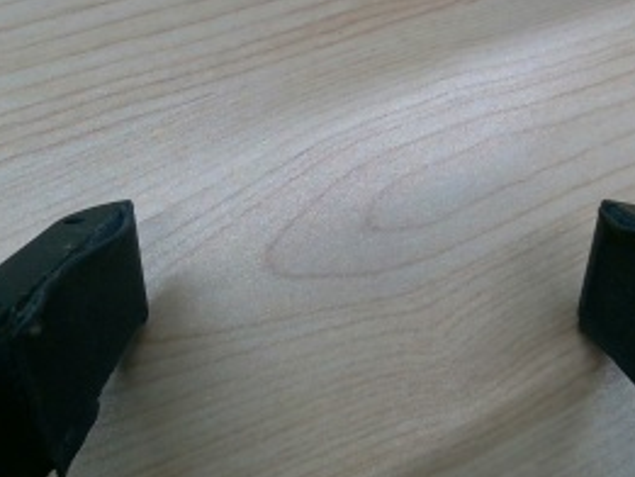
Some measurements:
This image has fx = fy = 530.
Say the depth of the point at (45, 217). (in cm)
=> 10.9 centimetres
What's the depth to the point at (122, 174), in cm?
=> 11.3 centimetres
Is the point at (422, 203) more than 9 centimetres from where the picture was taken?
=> Yes
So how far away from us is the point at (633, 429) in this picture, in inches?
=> 3.7 inches
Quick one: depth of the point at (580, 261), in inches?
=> 4.2 inches
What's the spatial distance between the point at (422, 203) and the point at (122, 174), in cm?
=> 6.4 centimetres
